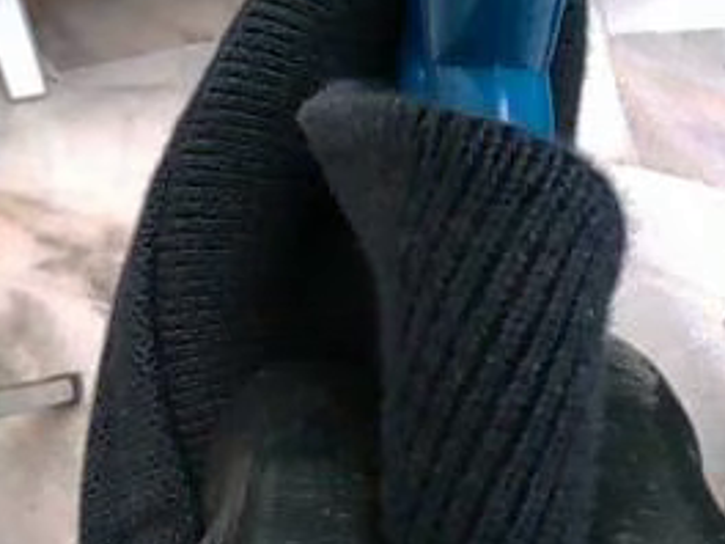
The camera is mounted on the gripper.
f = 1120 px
point [416, 166]-to-point [715, 226] depth gap:
913mm
point [221, 75]-to-point [660, 70] depth gap:
1007mm
point [407, 438]-to-point [64, 144] depth gap:
984mm
